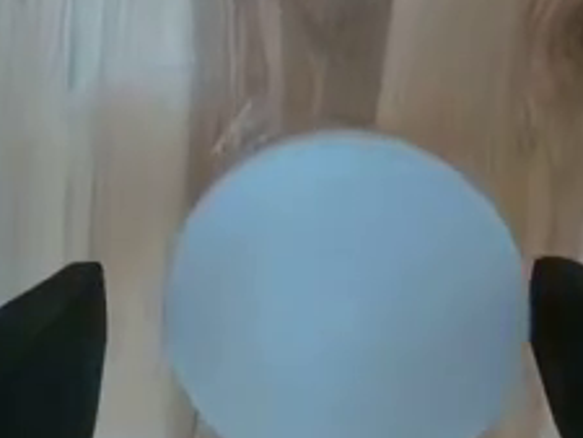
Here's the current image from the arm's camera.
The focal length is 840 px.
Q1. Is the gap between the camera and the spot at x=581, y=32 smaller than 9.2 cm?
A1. No.

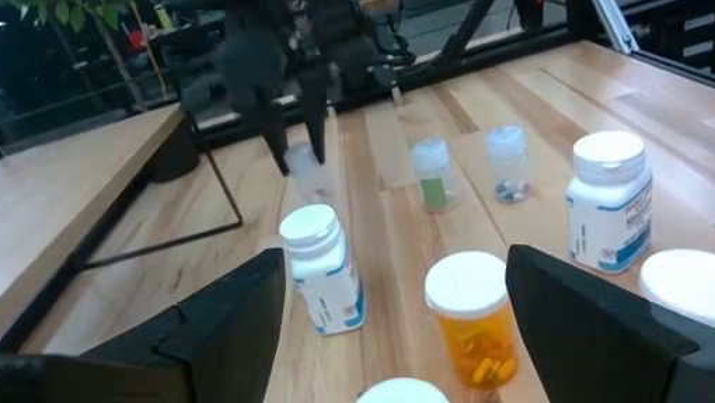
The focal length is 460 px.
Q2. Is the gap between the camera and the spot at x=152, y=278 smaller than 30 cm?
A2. No.

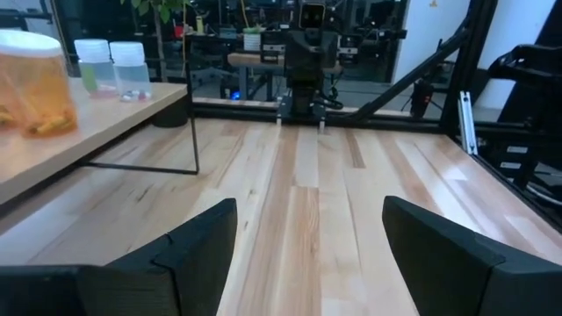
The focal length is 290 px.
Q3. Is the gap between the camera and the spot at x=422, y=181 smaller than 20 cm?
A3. No.

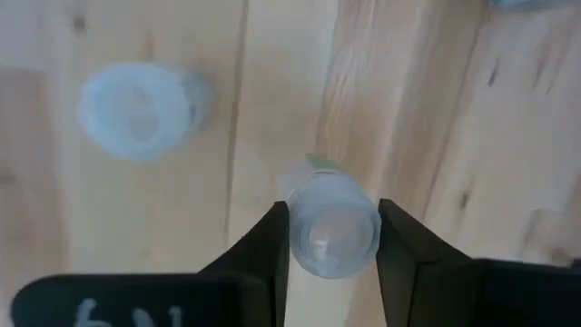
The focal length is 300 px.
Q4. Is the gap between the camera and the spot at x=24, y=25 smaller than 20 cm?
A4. Yes.

